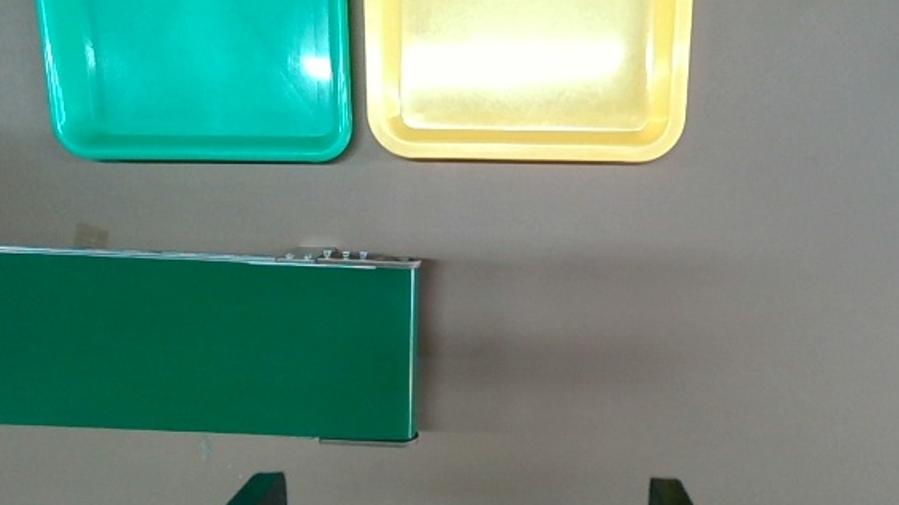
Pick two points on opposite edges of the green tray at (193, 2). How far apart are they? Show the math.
Actual size: about 24.9 cm
Edge pixels: (40, 22), (346, 22)
Apparent size = 346 - 40 = 306 px
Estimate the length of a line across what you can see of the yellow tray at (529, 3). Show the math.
Actual size: about 26.3 cm
Edge pixels: (367, 23), (689, 23)
Apparent size = 689 - 367 = 322 px
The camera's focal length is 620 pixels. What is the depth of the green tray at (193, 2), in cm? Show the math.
Depth = focal length * actual size / apparent size = 620 * 24.9 / 306 = 50.5 cm
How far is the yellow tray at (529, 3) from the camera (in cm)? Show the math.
Depth = focal length * actual size / apparent size = 620 * 26.3 / 322 = 50.6 cm
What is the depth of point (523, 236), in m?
0.555
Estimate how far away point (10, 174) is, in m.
0.545
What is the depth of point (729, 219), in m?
0.552
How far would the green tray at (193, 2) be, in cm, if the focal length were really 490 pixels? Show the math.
Depth = focal length * actual size / apparent size = 490 * 24.9 / 306 = 39.9 cm
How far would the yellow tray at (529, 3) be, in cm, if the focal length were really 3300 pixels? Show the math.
Depth = focal length * actual size / apparent size = 3300 * 26.3 / 322 = 269.5 cm
